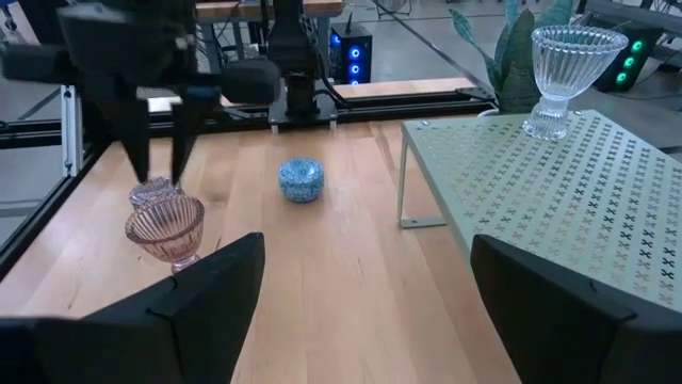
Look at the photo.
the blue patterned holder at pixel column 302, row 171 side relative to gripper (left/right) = left
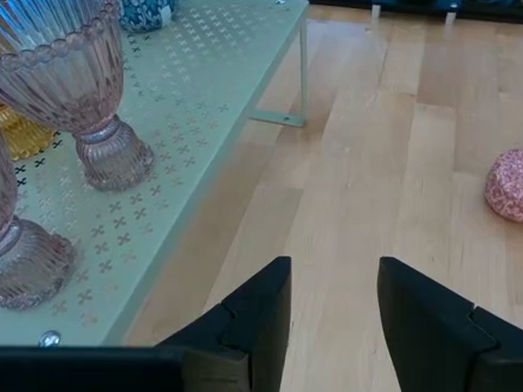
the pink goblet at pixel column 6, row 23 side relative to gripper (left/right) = left
